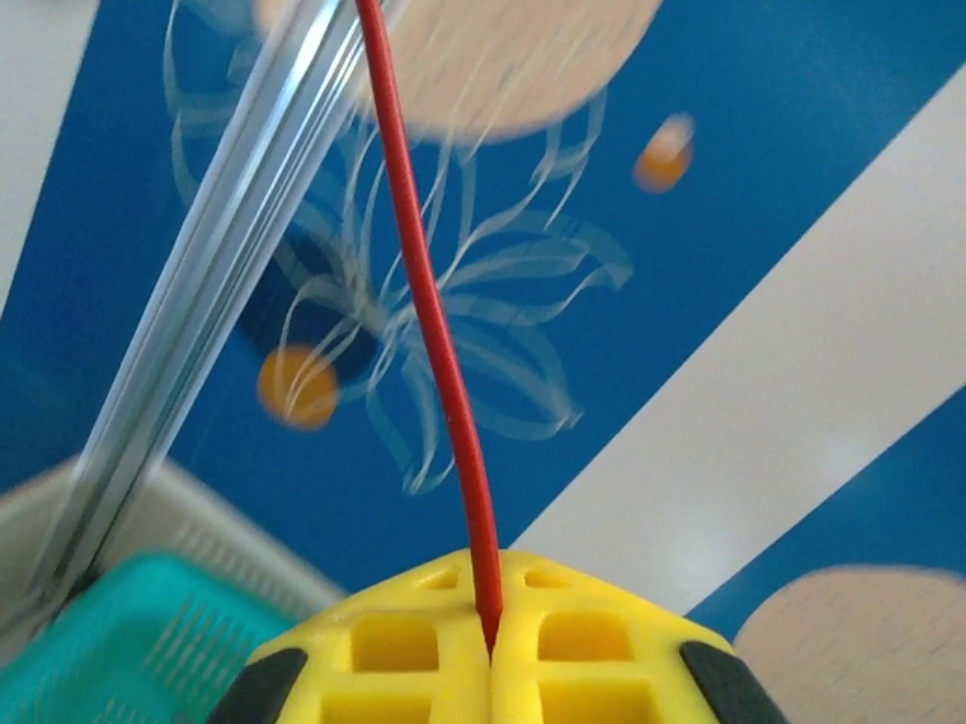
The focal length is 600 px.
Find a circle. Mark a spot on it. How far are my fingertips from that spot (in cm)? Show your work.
Where the fingertips would meet: at (493, 581), depth ~ 9.4 cm
Circle: at (296, 380), depth ~ 42.0 cm
Forward = object depth - fingertip depth = 42.0 - 9.4 = 32.6 cm
Right of the fingertips ~ -13.4 cm
Down from the fingertips ~ -2.1 cm
Straight-line distance = sqrt(forward**2 + right**2 + down**2) = sqrt(32.6**2 + (-13.4)**2 + (-2.1)**2) = 35.3 cm
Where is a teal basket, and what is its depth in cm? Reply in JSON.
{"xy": [156, 641], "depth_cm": 44.4}
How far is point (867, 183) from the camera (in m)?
0.305
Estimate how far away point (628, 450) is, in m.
0.381
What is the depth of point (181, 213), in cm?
34.1
